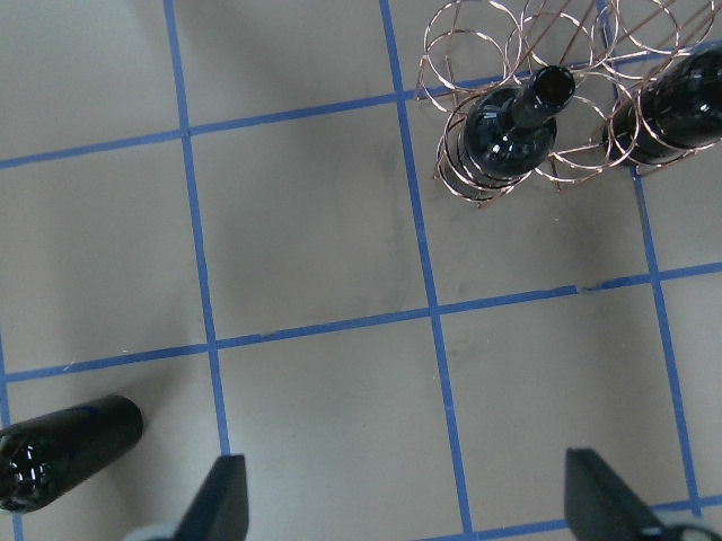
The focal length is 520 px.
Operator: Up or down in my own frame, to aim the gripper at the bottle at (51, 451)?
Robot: down
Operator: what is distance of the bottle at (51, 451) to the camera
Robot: 16.4 inches
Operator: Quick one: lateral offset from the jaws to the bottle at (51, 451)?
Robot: left: 10.4 inches
